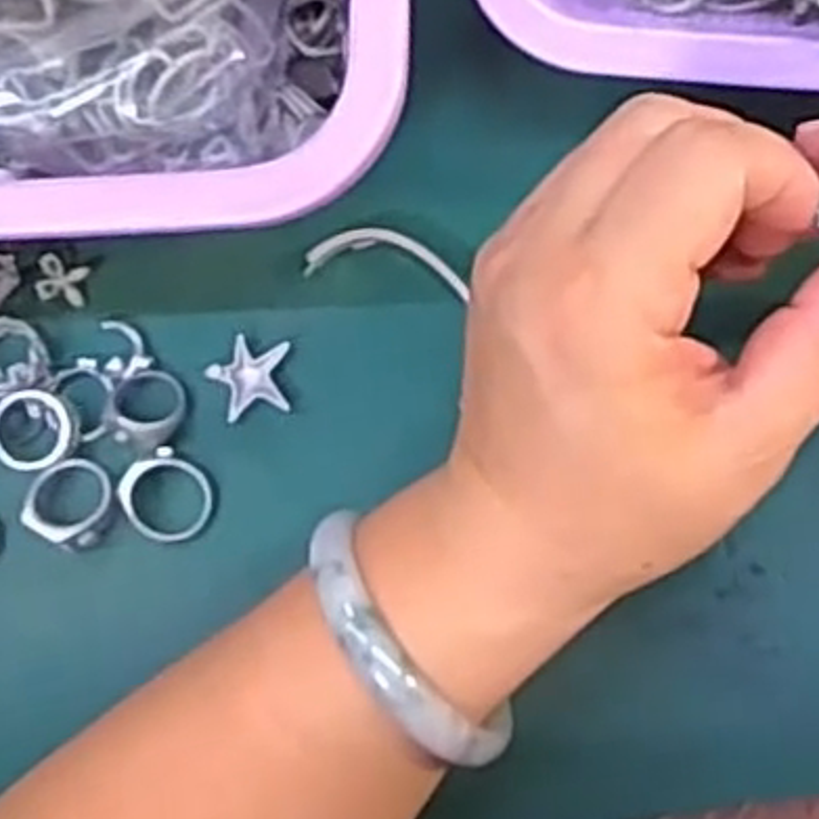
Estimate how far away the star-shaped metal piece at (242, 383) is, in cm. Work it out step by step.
Edge pixels: (238, 333), (237, 421)
Physical size ≈ 2.5 cm
Size in pixels = √((238 − 237)² + (421 − 333)²) = 88 px
Focal length ≈ 1300 px
Distance = focal length × physical size / size in pixels = 1300 × 2.5 / 88 = 36.9 cm
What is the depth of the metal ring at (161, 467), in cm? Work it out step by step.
Edge pixels: (116, 495), (216, 495)
Physical size ≈ 2.8 cm
Size in pixels = 216 − 116 = 100 px
Distance = focal length × physical size / size in pixels = 1300 × 2.8 / 100 = 36.4 cm
